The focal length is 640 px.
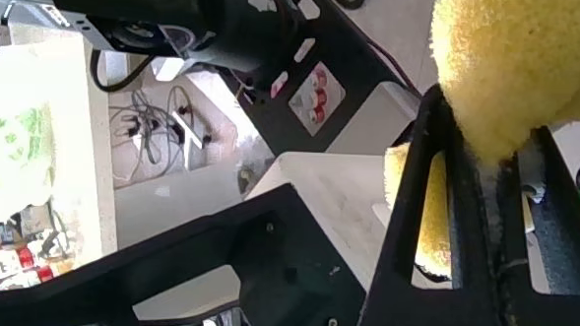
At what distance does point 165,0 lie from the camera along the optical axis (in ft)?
1.702

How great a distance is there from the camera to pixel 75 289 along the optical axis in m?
0.297

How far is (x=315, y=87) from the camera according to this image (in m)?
0.640

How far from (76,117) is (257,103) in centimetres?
83.3

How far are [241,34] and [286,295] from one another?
1.153ft

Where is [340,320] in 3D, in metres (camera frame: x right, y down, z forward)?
(0.023, 0.072, 0.299)

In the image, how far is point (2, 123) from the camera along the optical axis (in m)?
1.564

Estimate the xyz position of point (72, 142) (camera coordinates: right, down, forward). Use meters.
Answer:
(-0.466, -0.049, 1.502)

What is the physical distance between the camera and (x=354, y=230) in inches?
13.16

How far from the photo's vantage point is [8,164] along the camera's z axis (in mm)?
1605

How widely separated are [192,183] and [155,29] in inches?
66.91

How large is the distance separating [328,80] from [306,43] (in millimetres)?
50

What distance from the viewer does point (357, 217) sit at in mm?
347

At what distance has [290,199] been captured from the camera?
1.087 feet

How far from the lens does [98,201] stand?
1.475m

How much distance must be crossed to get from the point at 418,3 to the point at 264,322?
1.499m

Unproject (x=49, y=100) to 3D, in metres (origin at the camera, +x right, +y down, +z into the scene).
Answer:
(-0.539, -0.146, 1.574)

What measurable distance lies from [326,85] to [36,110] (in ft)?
3.751
